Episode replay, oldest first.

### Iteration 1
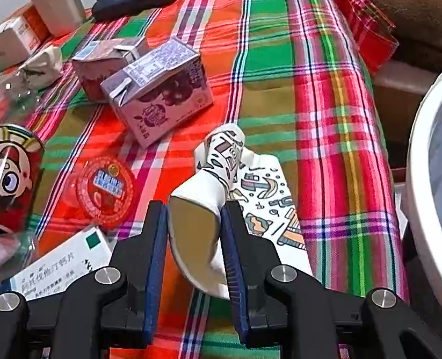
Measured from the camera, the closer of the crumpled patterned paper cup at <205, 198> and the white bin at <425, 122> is the crumpled patterned paper cup.

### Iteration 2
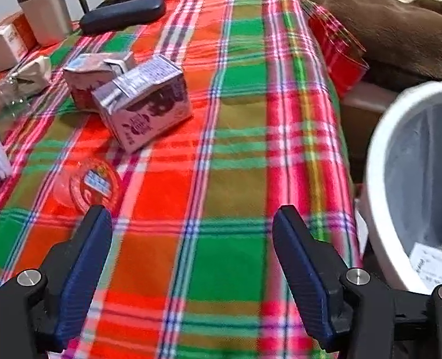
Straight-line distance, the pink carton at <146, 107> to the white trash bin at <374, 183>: 6.9 in.
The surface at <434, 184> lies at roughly 11.2 in from the camera.
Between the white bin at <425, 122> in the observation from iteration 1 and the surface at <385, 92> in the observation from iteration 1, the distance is 11.4 in.
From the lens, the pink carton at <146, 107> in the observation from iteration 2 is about 9.8 in away.
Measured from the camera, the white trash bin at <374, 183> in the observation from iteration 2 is 7.8 in away.
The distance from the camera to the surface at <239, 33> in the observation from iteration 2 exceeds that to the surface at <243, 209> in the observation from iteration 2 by 6.2 in.
